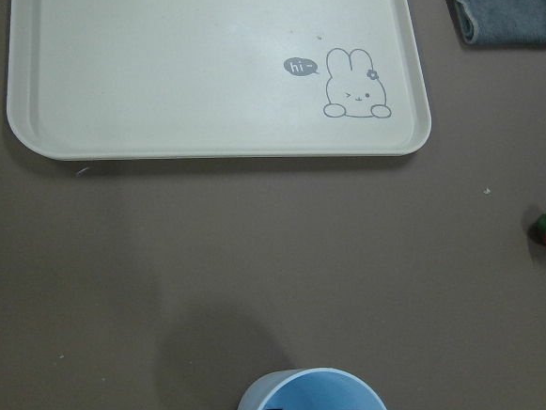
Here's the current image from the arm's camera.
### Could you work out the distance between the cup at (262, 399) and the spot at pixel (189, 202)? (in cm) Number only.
14.2

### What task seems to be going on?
No clear task is visible, but it may be tidying or arranging items on a table.

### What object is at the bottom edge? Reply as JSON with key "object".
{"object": "light blue cup"}

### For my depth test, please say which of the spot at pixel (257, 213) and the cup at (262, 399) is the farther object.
spot at pixel (257, 213)

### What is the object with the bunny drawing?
It is a white tray with rounded corners.

